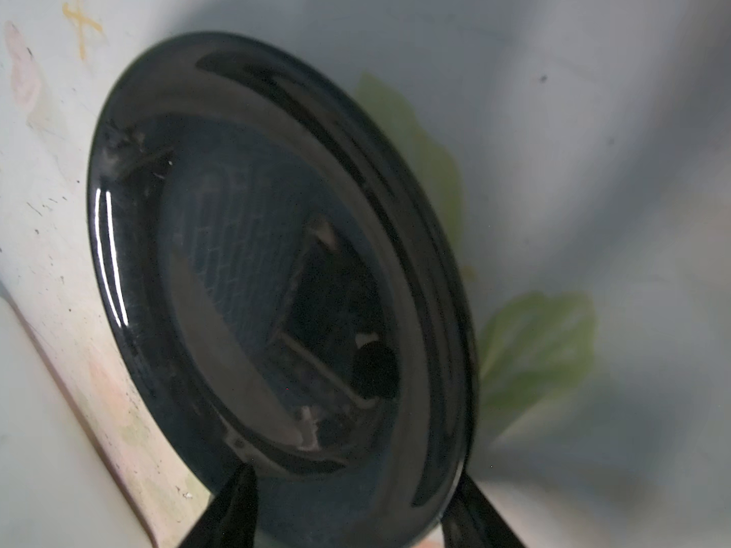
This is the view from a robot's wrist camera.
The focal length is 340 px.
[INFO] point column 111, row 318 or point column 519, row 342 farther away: point column 111, row 318
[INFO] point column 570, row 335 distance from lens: 7.5 cm
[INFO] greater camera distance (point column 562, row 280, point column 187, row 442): point column 187, row 442
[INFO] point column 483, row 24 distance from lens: 6.8 cm
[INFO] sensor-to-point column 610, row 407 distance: 7.5 cm
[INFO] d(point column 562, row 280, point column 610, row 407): 2.8 cm
